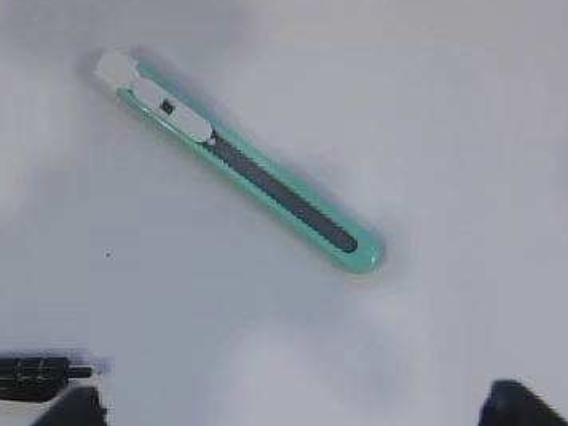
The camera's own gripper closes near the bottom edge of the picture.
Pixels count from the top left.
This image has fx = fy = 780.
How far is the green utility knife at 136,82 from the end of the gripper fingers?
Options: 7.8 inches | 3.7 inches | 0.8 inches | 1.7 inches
7.8 inches

